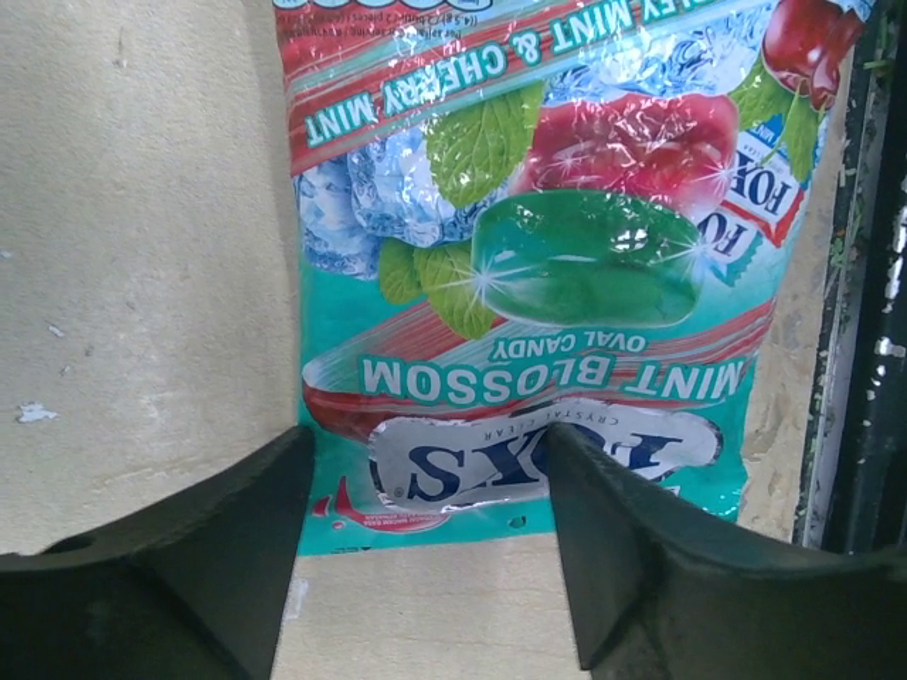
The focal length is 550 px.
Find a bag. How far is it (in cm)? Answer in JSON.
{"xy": [553, 191], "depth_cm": 11.1}
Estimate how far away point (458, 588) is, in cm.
17.9
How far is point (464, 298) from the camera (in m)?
0.120
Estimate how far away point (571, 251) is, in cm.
11.7
